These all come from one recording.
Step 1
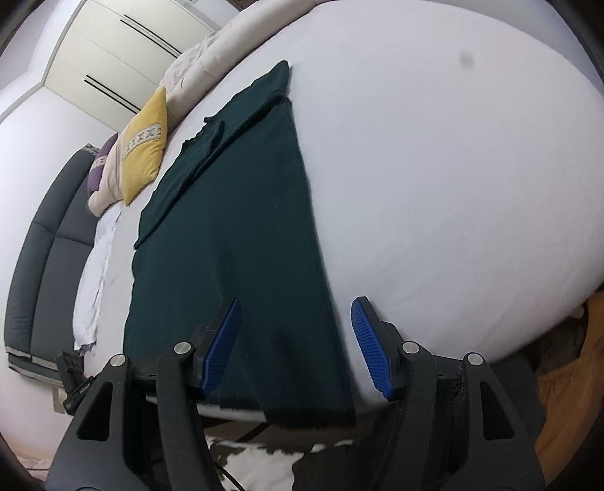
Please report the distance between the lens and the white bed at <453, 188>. 5.0 inches.
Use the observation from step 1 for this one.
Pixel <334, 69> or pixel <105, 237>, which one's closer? Pixel <334, 69>.
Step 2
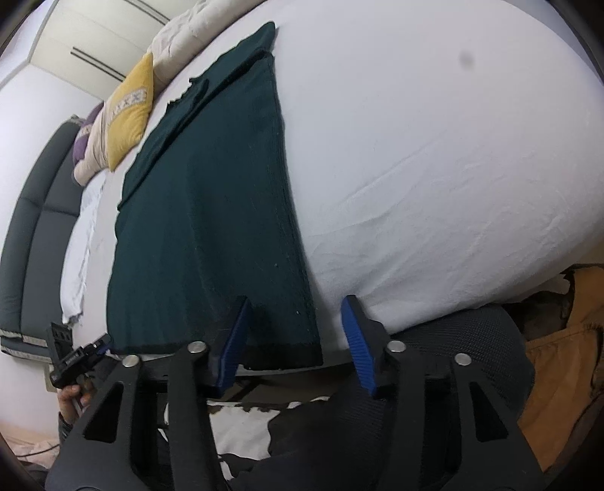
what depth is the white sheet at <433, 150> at 4.6 inches.
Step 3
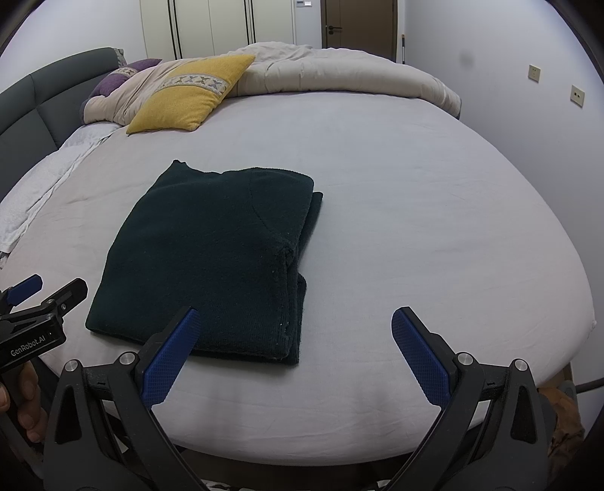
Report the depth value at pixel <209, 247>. 8.4 inches.
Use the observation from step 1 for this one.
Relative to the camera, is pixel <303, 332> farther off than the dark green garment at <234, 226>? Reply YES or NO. NO.
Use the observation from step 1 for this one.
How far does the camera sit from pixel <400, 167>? 6.3 inches.
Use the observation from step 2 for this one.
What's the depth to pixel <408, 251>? 4.5 inches.
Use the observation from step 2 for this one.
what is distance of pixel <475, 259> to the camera 3.6 inches.
